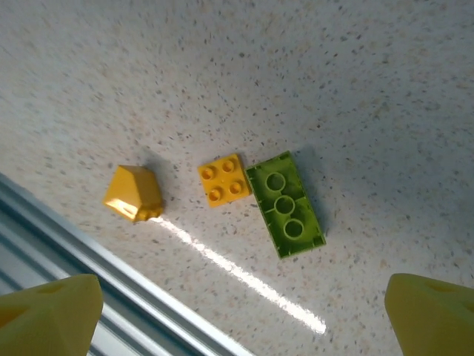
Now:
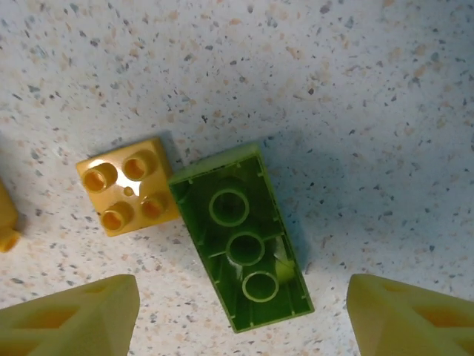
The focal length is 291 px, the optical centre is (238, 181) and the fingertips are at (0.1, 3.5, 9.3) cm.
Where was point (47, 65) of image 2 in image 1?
[187, 122]
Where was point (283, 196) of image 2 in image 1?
[308, 184]
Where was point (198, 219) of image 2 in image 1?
[259, 190]
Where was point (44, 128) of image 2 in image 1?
[181, 153]
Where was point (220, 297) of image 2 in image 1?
[270, 234]
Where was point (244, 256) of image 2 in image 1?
[284, 210]
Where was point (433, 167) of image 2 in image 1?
[397, 164]
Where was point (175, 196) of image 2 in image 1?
[248, 176]
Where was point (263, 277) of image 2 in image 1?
[295, 223]
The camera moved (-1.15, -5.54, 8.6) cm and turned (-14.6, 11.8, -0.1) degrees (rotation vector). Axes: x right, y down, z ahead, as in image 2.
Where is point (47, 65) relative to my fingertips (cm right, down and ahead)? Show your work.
Match in image 1: (187, 122)
Lens distortion: small
Without the rotation = (187, 122) rotated by (14.6, -11.8, 0.1) degrees = (114, 31)
Parallax in x = 114 − 47 = 67 px
Pixels from centre = 114 − 238 = -124 px
Depth = (focal length × move right − pixels from centre × move ahead) / parallax = (291 × (-1.15) − (-124) × 8.6) / 67 = (-334.65 − (-1066.4)) / 67 = 731.75 / 67 = 10.9 cm
Right of the camera = (x − centre x) × depth / focal length = (47 − 238) × 10.9 / 291 = -7.2 cm
Down from the camera = (y − centre y) × depth / focal length = (65 − 181) × 10.9 / 291 = -4.3 cm
From the fingertips = (right, down, depth) − fingertips = (-7.2, -4.3, 10.9) − (0.1, 3.5, 9.3) = (-7.3, -7.8, 1.6) cm
Is that point where the fingertips would close? no
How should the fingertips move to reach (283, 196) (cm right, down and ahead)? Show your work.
Match in image 1: (308, 184)
Lens distortion: small
Without the rotation = (308, 184) rotated by (14.6, -11.8, 0.1) degrees = (248, 109)
Parallax in y = 109 − 196 = -87 px
Pixels from centre = 109 − 181 = -72 px
Depth = (focal length × move down − pixels from centre × move ahead) / parallax = (291 × (-5.54) − (-72) × 8.6) / (-87) = (-1612.14 − (-619.2)) / (-87) = -992.94 / (-87) = 11.4 cm
Right of the camera = (x − centre x) × depth / focal length = (283 − 238) × 11.4 / 291 = 1.8 cm
Down from the camera = (y − centre y) × depth / focal length = (196 − 181) × 11.4 / 291 = 0.6 cm
From the fingertips = (right, down, depth) − fingertips = (1.8, 0.6, 11.4) − (0.1, 3.5, 9.3) = (1.7, -2.9, 2.1) cm
Is that point where the fingertips would close? no
